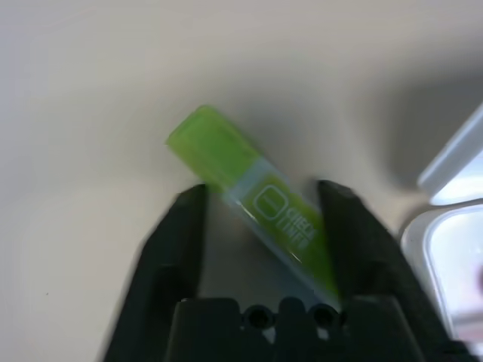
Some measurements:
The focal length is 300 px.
Along its longest axis, the translucent bar measures 8.4 centimetres.
The translucent bar is roughly 2.2 centimetres across.
Along the camera's viewing axis, the translucent bar is 11.9 centimetres out.
